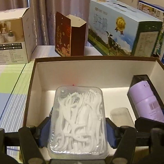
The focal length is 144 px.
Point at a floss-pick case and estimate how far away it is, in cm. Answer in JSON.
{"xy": [77, 123], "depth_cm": 13.1}
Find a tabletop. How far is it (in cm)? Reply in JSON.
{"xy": [4, 90], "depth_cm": 41.2}
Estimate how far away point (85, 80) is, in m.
0.40
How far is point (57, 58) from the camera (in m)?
0.34
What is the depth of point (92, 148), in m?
0.11
